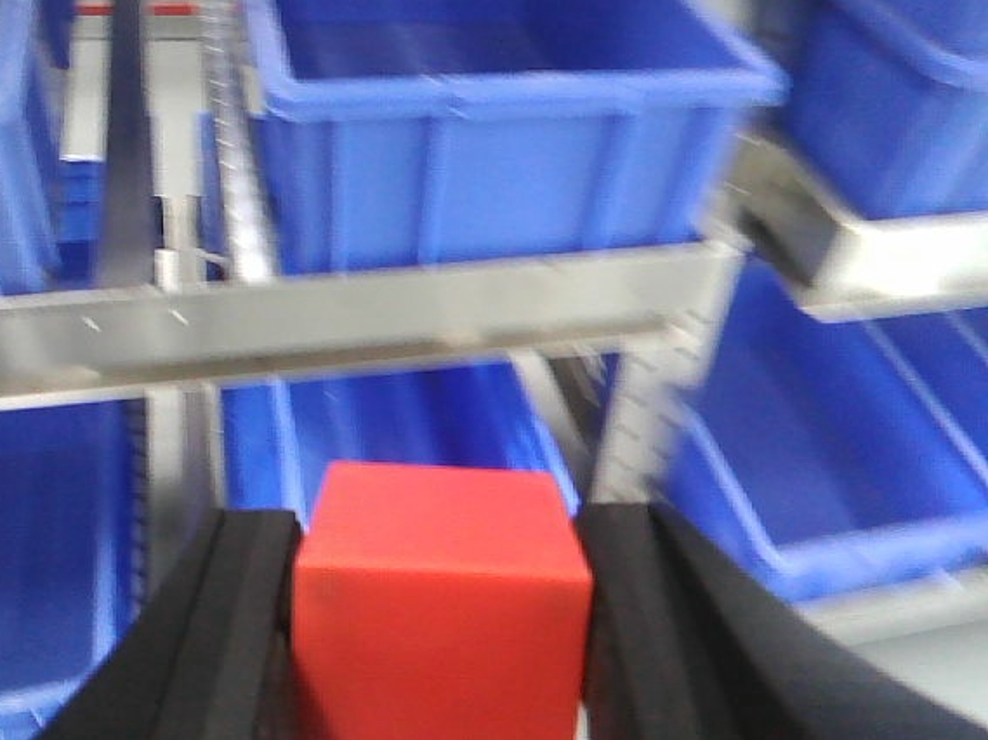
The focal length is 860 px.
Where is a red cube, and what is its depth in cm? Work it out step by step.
Pixel: (441, 581)
Opposite edges: (294, 620), (587, 620)
Size in pixels = 587 - 294 = 293 px
Actual size ~ 3.1 cm
Depth = focal length * actual size / size in pixels = 860 * 3.1 / 293 = 9.1 cm
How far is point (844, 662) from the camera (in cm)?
7.4
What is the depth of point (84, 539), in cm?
100.8
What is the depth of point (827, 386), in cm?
118.6
